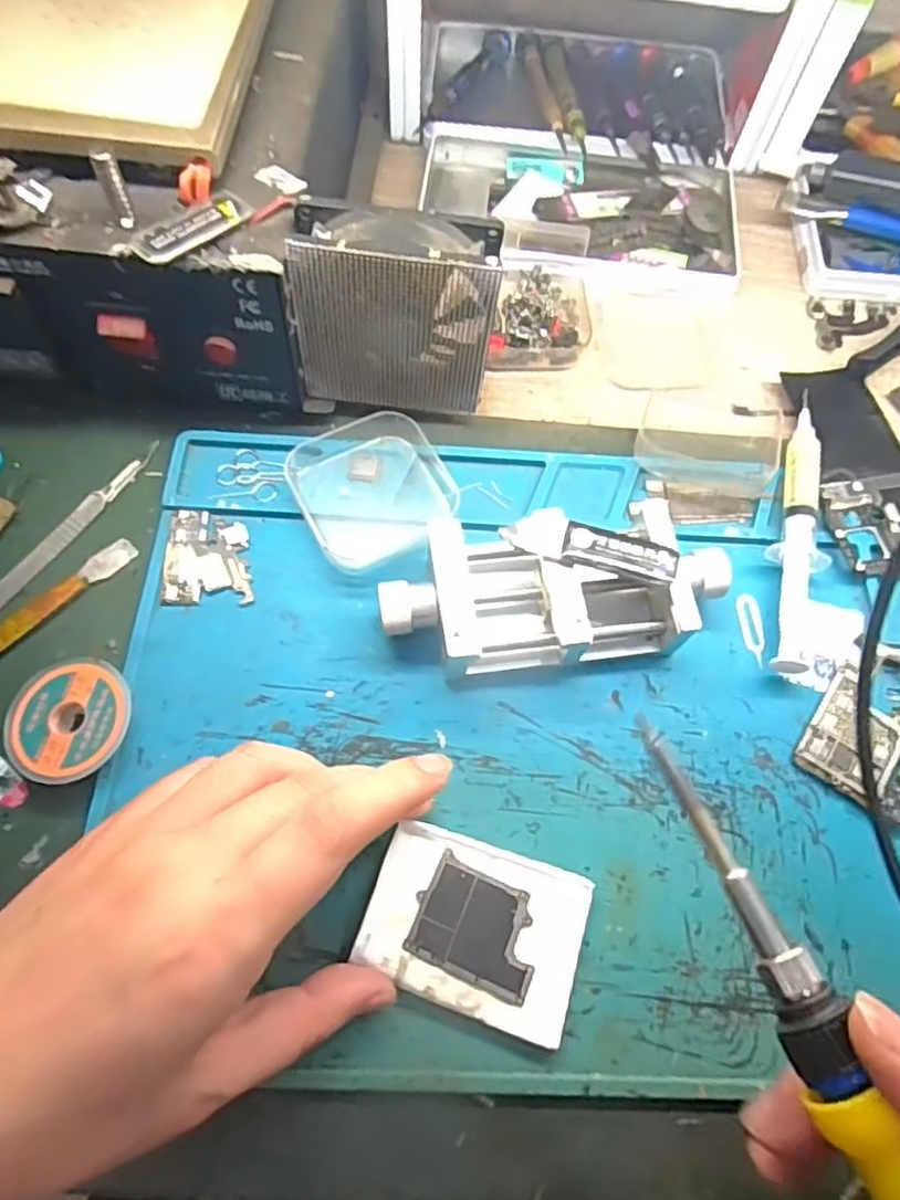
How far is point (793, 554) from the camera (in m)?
0.30
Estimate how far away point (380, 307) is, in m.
0.27
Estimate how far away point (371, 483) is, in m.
0.29
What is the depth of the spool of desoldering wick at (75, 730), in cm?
25.4
